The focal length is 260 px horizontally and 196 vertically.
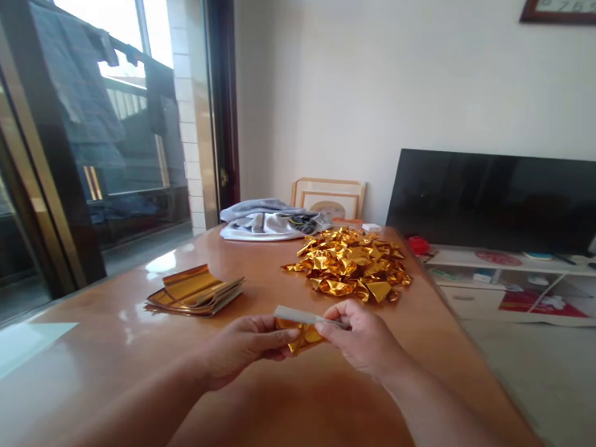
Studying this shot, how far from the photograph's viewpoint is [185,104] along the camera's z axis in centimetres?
146.3

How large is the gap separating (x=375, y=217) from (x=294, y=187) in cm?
61.7

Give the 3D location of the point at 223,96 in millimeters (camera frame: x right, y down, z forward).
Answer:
(-365, -856, 1384)

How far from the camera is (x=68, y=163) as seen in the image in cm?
76.6

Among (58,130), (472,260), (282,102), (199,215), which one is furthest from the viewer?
(199,215)

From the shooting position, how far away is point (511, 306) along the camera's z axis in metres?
1.476

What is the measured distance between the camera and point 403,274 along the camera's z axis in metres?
0.659

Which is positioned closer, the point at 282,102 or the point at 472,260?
the point at 472,260

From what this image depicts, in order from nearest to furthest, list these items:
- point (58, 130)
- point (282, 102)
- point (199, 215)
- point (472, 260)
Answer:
point (58, 130), point (472, 260), point (282, 102), point (199, 215)

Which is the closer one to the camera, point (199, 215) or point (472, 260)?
point (472, 260)

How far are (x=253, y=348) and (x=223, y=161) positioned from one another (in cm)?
143.5

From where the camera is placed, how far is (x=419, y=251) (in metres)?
1.442

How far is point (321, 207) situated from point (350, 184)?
290mm

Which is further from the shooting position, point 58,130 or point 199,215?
point 199,215

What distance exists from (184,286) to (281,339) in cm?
34.3

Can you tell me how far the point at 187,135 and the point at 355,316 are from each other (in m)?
1.611

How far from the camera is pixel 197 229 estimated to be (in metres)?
1.843

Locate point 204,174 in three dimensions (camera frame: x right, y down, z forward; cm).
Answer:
(-53.5, -38.5, 162.1)

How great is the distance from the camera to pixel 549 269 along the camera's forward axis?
4.219 ft

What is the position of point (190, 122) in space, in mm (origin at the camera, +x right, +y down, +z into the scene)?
(-559, -717, 1475)

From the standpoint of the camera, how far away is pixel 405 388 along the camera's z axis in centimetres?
24.8

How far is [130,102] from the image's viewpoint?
4056 millimetres

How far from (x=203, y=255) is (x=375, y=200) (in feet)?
4.092
